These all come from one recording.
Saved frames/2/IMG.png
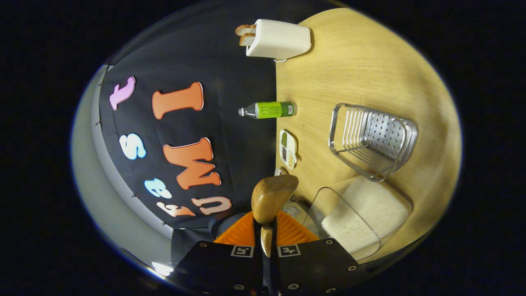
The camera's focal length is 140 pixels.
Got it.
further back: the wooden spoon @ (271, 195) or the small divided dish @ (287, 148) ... the small divided dish
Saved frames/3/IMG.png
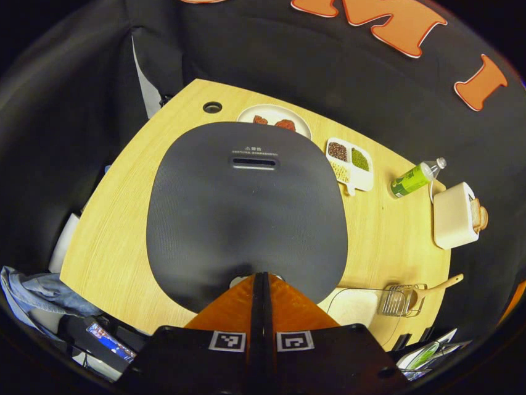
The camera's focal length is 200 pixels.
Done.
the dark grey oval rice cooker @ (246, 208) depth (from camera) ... 0.189m
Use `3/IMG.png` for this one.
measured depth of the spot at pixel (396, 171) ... 0.549m
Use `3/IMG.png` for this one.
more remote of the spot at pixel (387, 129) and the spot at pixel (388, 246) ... the spot at pixel (387, 129)
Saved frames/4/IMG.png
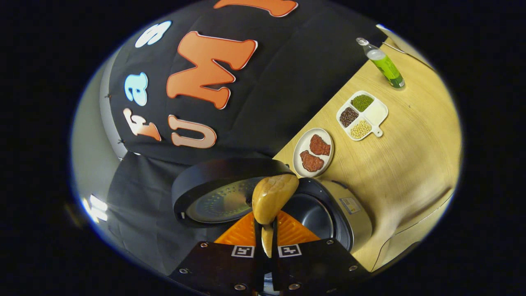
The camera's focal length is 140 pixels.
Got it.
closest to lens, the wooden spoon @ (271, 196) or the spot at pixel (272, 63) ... the wooden spoon @ (271, 196)
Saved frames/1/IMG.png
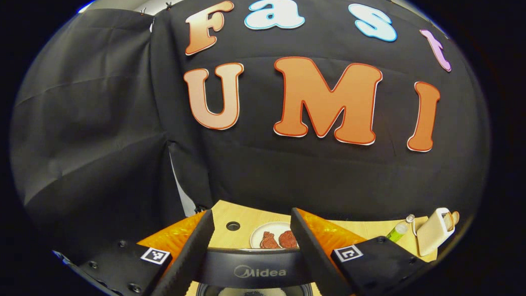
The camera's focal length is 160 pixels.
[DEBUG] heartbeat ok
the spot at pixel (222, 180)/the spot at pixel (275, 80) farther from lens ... the spot at pixel (222, 180)
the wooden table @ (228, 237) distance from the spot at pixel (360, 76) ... 0.765m
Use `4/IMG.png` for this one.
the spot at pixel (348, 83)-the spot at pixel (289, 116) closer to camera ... the spot at pixel (348, 83)
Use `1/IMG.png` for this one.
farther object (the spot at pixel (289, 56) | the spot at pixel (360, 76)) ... the spot at pixel (289, 56)
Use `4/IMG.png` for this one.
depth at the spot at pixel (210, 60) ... 0.333m
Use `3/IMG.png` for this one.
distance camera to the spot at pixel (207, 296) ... 0.150m
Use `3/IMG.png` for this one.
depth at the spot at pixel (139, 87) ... 0.746m
